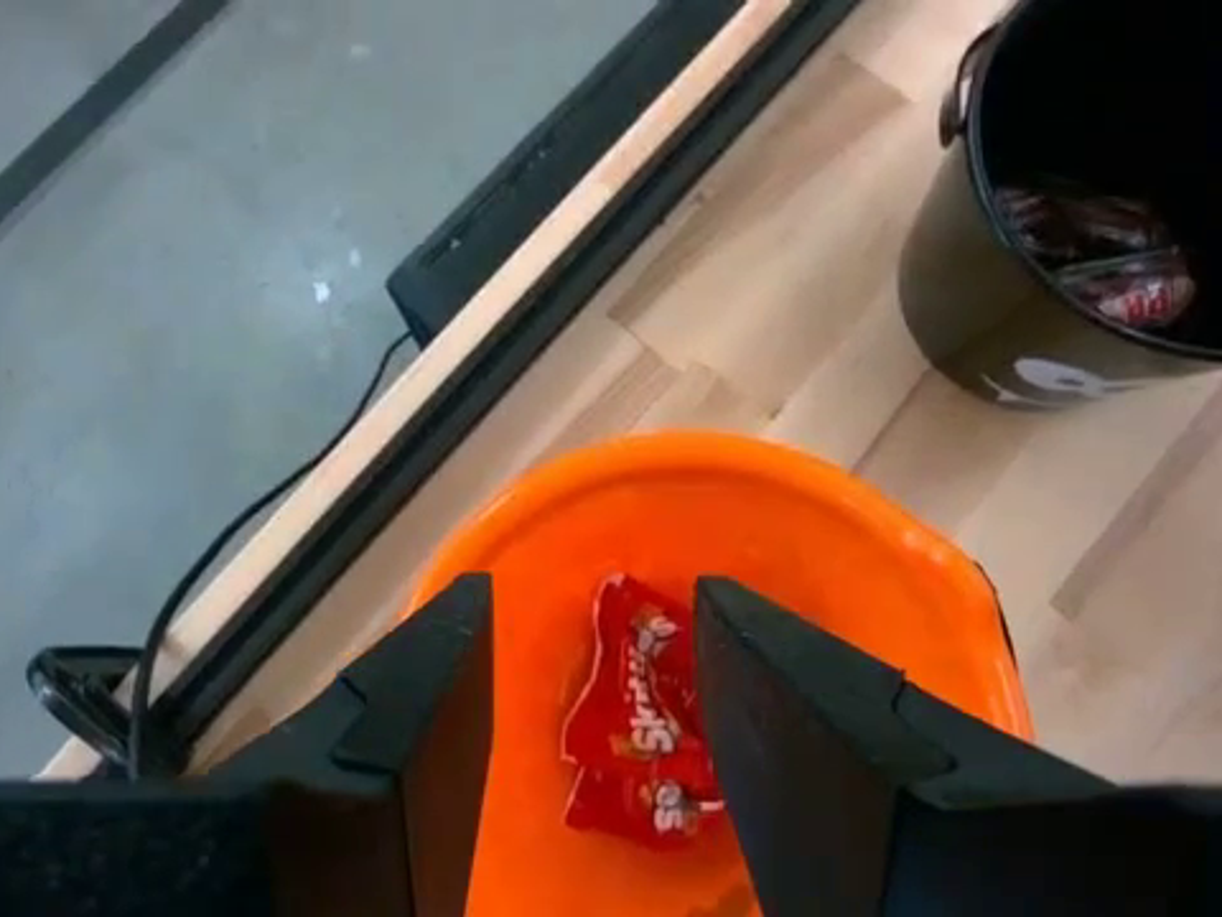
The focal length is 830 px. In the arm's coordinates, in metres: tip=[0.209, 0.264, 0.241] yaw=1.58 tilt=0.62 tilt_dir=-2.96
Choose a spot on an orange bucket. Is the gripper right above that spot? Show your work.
Orange bucket: pixel (663, 508)
Spot straight below the gripper: (619, 658)
Gap right in the picture ≈ 0.015 m
Gap up in the picture ≈ 0.042 m
Picture right, in the arm's axes = (cos(yaw), sin(yaw)) = (cos(1.58), sin(1.58)) = (-0.009, 1.000)
Picture up, in the arm's axes = (-sin(yaw), cos(yaw)) = (-1.000, -0.009)
Move = gap right * picture right + gap up * picture up = 0.015 * (-0.009, 1.000) + 0.042 * (-1.000, -0.009) = (-0.042, 0.015) m
Target = tip + move = (0.209, 0.264) + (-0.042, 0.015) = (0.167, 0.279) m
Length of the move = sqrt((-0.042)^2 + 0.015^2) = 0.045 m
Lined up (within 0.02 m)? 0.045 >= 0.02, so no
